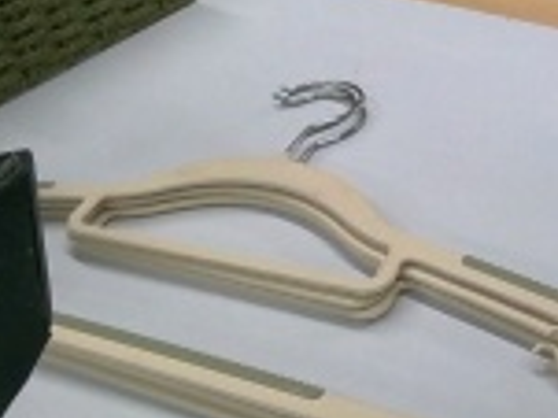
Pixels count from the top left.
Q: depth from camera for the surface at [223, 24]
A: Approximately 546 mm
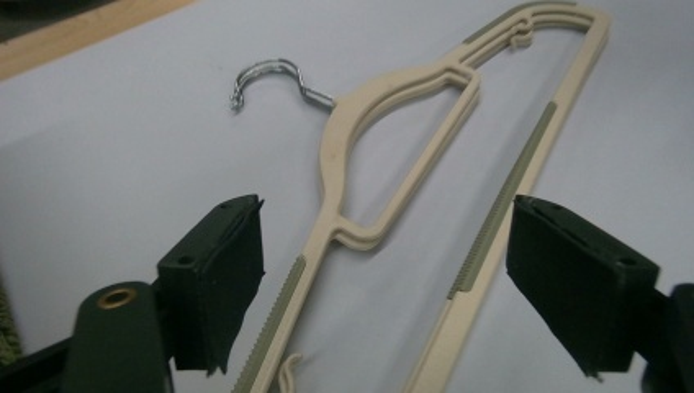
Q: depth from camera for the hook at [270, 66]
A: Approximately 278 mm
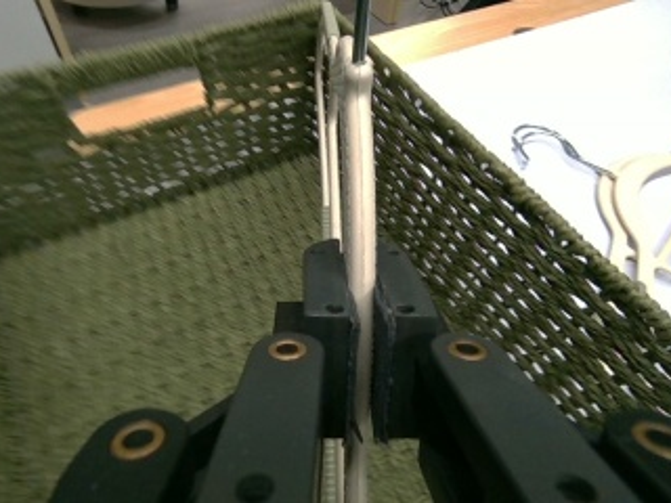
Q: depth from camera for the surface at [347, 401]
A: Approximately 81 mm
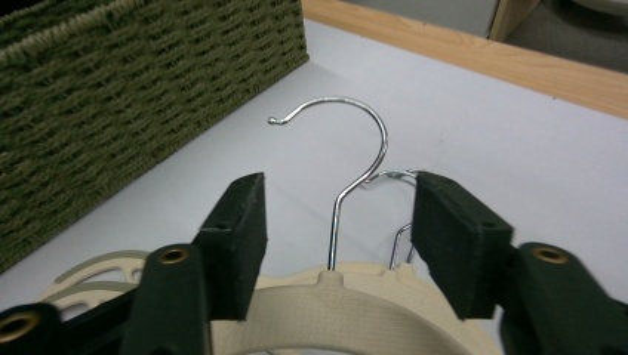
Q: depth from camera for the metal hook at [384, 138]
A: Approximately 262 mm
